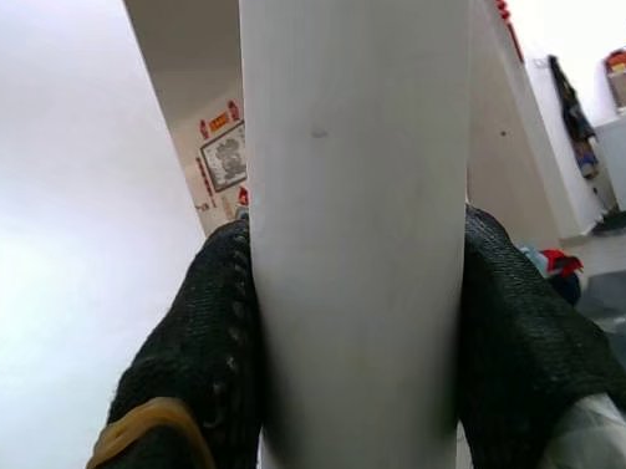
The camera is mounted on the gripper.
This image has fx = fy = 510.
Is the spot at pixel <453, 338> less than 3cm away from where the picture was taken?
no

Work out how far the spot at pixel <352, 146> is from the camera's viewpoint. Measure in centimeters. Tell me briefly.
The spot at pixel <352, 146> sits about 6.0cm away.

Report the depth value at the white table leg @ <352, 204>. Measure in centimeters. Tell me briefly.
It's roughly 6.2cm from the lens.

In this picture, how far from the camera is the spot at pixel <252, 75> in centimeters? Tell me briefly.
About 6.5cm from the camera.

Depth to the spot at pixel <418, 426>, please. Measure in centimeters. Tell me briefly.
Roughly 7.3cm from the viewpoint.

